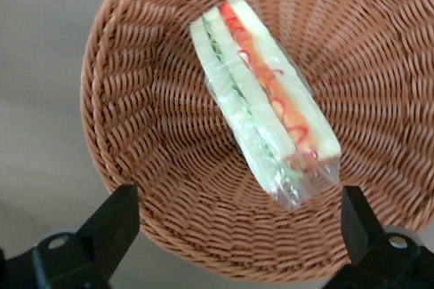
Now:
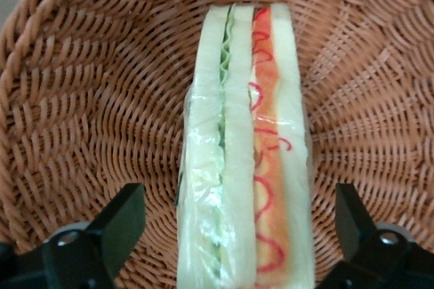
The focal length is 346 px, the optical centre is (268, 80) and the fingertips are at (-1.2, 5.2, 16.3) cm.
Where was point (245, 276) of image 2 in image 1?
[287, 149]
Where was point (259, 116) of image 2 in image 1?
[253, 66]
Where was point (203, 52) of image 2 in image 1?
[200, 53]
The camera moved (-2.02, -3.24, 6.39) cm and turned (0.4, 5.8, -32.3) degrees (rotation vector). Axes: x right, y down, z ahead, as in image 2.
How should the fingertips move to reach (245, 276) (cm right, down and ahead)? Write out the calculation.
Match in image 1: (287, 149)
Lens distortion: small
With the camera's turn undone = (287, 149) rotated by (-0.4, -5.8, 32.3) degrees = (213, 142)
Disparity in y = 142 - 276 = -134 px
Pixels from centre = 142 - 80 = 62 px
Depth = (focal length · move down - pixels from centre · move ahead) / disparity = (346 · (-3.24) - 62 · 6.39) / (-134) = (-1121.04 - 396.18) / (-134) = -1517.22 / (-134) = 11.3 cm
Right of the camera = (x - centre x) · depth / focal length = (245 - 268) · 11.3 / 346 = -0.8 cm
Down from the camera = (y - centre y) · depth / focal length = (276 - 80) · 11.3 / 346 = 6.4 cm
Offset = (right, down, depth) - fingertips = (-0.8, 6.4, 11.3) - (-1.2, 5.2, 16.3) = (0.4, 1.2, -5.0) cm
Would the fingertips close on that exact spot? no
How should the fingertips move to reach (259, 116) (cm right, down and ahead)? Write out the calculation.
Match in image 1: (253, 66)
Lens distortion: small
With the camera's turn undone = (253, 66) rotated by (-0.4, -5.8, 32.3) degrees = (229, 53)
Disparity in y = 53 - 116 = -63 px
Pixels from centre = 53 - 80 = -27 px
Depth = (focal length · move down - pixels from centre · move ahead) / disparity = (346 · (-3.24) - (-27) · 6.39) / (-63) = (-1121.04 - (-172.53)) / (-63) = -948.51 / (-63) = 15.1 cm
Right of the camera = (x - centre x) · depth / focal length = (259 - 268) · 15.1 / 346 = -0.4 cm
Down from the camera = (y - centre y) · depth / focal length = (116 - 80) · 15.1 / 346 = 1.6 cm
Offset = (right, down, depth) - fingertips = (-0.4, 1.6, 15.1) - (-1.2, 5.2, 16.3) = (0.8, -3.6, -1.2) cm
Would the fingertips close on that exact spot? no
